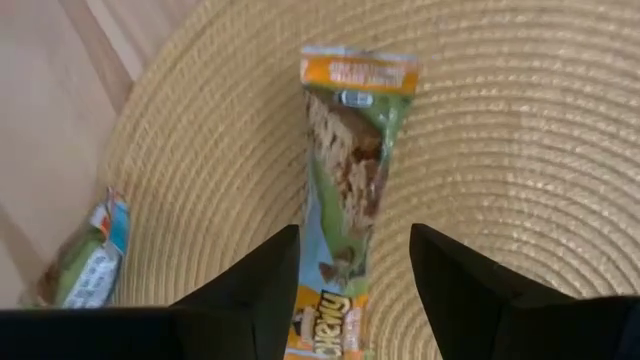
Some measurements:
<question>Is it the case that the spot at [108, 97] is closer to the camera than the spot at [511, 256]? True or false?</question>
<answer>False.</answer>
<question>Is it the case that the spot at [94, 85] is closer to the camera than the spot at [448, 136]? True or false?</question>
<answer>False.</answer>
<question>depth of the spot at [139, 34]
(Unit: centimetres)</question>
<answer>14.8</answer>
<question>please estimate depth for the spot at [119, 249]
(Unit: centimetres)</question>
<answer>16.2</answer>
<question>depth of the spot at [130, 200]
(Unit: centimetres)</question>
<answer>16.0</answer>
<question>Say how far the spot at [119, 249] is from the spot at [94, 85]. (Unit: centimetres)</question>
<answer>8.1</answer>
